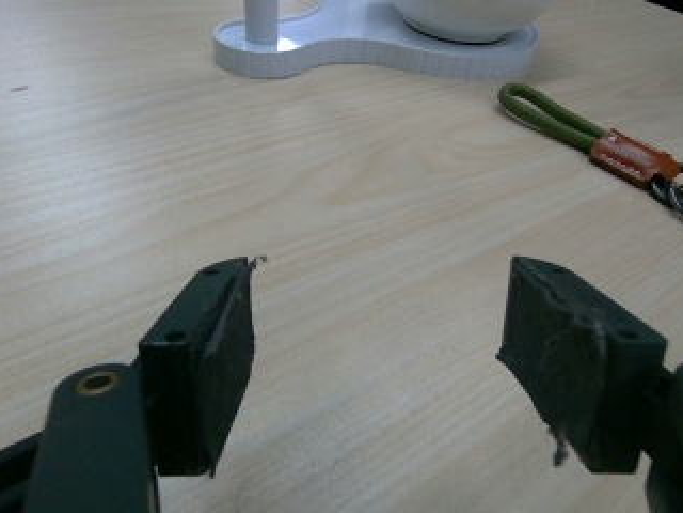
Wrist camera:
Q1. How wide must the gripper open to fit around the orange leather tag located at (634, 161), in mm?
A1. 21 millimetres

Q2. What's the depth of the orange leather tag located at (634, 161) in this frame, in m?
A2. 0.232 metres

